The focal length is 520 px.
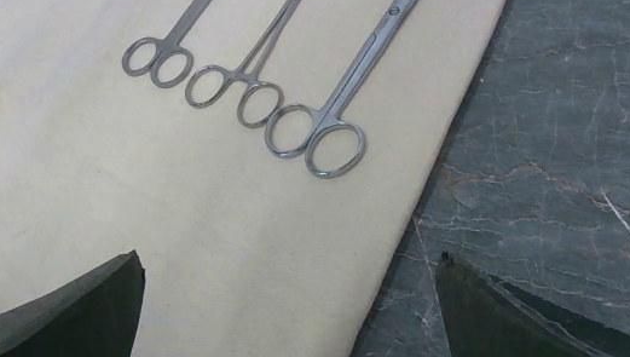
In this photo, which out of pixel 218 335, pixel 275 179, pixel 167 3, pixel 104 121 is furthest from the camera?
pixel 167 3

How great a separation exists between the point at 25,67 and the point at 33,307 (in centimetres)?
30.7

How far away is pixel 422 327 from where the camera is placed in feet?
0.702

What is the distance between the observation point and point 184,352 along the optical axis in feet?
0.756

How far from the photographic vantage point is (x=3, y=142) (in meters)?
0.323

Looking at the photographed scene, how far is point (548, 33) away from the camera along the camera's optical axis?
26.3 centimetres

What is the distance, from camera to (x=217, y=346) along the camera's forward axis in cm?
22.8

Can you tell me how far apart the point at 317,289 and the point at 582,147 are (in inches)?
5.16

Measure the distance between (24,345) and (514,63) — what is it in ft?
0.800

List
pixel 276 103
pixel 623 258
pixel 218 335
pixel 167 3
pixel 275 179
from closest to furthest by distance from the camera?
pixel 623 258, pixel 218 335, pixel 275 179, pixel 276 103, pixel 167 3

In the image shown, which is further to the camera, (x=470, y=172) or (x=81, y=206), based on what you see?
(x=81, y=206)

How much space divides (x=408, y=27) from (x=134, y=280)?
0.204 m

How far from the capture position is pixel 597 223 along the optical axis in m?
0.216

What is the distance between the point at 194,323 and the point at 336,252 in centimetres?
7.3

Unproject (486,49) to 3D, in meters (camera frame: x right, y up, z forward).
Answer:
(0.085, 0.064, 0.267)

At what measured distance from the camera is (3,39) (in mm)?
371

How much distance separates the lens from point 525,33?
10.47 inches

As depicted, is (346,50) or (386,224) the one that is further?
(346,50)

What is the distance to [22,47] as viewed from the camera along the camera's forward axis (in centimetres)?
36.1

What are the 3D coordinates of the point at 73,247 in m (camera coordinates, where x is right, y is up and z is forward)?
(-0.130, -0.037, 0.273)

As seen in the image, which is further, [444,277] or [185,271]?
[185,271]

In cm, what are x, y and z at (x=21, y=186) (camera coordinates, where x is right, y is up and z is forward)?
(-17.5, -0.5, 30.2)
